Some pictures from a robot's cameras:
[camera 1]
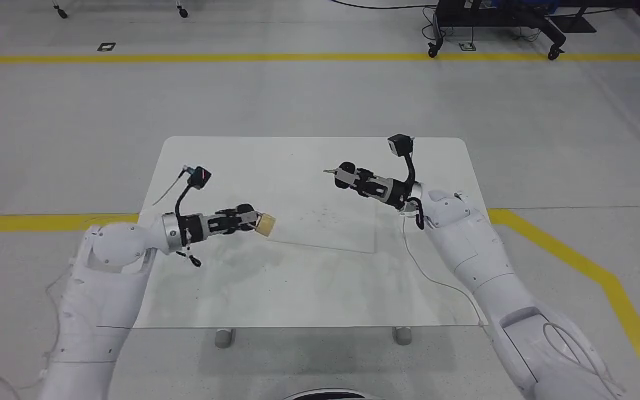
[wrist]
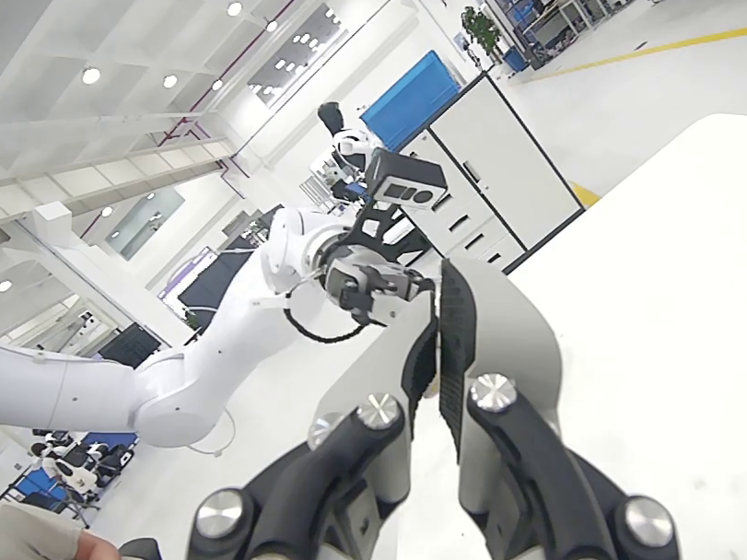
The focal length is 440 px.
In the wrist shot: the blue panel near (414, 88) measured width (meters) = 0.3
